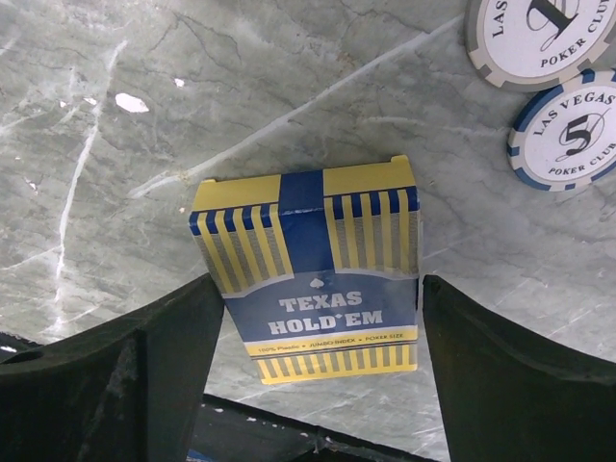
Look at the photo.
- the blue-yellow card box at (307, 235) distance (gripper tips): 3 centimetres.
